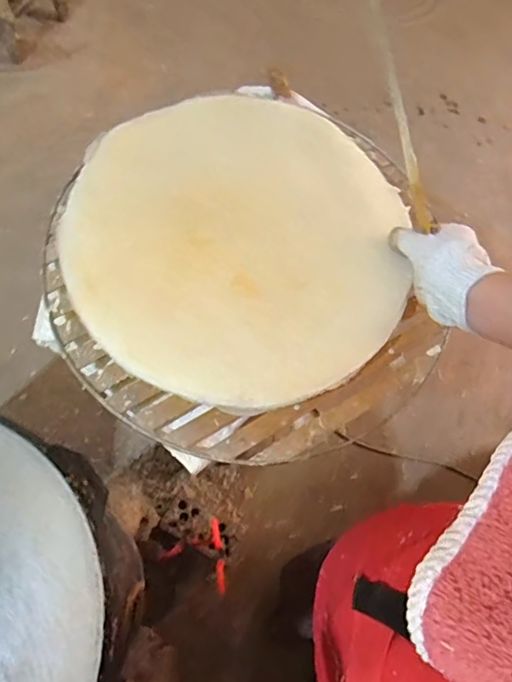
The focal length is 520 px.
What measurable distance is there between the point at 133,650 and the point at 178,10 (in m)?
2.034

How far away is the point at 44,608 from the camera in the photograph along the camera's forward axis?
1.396 ft

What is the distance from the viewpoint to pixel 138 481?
52.03 inches

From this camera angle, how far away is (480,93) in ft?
6.692

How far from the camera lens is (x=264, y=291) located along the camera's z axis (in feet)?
1.859

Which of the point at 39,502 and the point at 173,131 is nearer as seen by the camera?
the point at 39,502

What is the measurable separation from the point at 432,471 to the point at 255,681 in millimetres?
683

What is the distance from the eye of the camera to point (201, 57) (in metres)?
1.950

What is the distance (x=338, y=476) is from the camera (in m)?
1.365

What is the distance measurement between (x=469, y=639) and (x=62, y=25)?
2293mm

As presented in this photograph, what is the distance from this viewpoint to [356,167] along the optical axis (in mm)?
639

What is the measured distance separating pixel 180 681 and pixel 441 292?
111.9cm

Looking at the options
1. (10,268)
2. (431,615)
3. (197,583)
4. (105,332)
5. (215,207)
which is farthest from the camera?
(10,268)

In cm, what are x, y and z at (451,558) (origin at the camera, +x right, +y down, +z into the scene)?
(8.4, 9.3, 22.4)

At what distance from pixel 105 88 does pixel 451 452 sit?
5.107 feet

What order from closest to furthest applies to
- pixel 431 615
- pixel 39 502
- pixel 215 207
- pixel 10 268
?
pixel 431 615 < pixel 39 502 < pixel 215 207 < pixel 10 268

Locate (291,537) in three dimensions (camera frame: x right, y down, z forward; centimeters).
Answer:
(9.1, 50.5, 134.8)

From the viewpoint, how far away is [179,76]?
1.939 metres

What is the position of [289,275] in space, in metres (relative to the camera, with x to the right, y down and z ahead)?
(0.037, -0.072, 0.580)

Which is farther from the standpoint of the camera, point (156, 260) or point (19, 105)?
point (19, 105)

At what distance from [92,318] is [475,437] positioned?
1271mm

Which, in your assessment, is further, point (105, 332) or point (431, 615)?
point (105, 332)

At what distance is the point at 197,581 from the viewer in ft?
4.289
